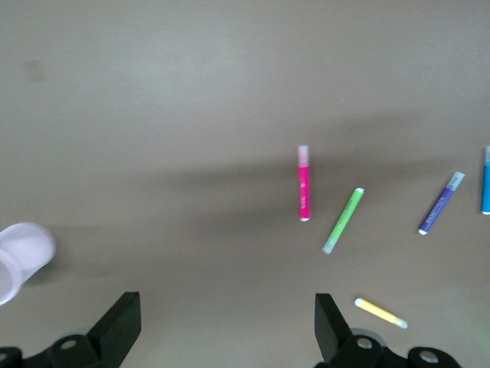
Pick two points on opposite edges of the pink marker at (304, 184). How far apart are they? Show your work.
Real size ≈ 13.2 cm
Opposite edges: (303, 145), (305, 221)
Size in the image = √((305 − 303)² + (221 − 145)²) = 76 px
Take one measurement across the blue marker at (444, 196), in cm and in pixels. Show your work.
Real size ≈ 13.5 cm
Opposite edges: (421, 234), (460, 172)
Size in the image = √((460 − 421)² + (234 − 172)²) = 73 px
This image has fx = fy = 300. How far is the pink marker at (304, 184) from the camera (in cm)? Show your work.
Depth = focal length × real size ÷ size in the image = 300 × 13.2 ÷ 76 = 52.1 cm
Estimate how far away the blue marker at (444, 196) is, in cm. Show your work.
Depth = focal length × real size ÷ size in the image = 300 × 13.5 ÷ 73 = 55.5 cm
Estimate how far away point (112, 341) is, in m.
0.121
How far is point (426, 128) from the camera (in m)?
0.520
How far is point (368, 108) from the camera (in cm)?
49.9
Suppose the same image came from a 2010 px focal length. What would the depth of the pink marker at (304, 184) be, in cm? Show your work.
Depth = focal length × real size ÷ size in the image = 2010 × 13.2 ÷ 76 = 349.1 cm
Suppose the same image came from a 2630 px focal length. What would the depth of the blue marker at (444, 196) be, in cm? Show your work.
Depth = focal length × real size ÷ size in the image = 2630 × 13.5 ÷ 73 = 486.4 cm
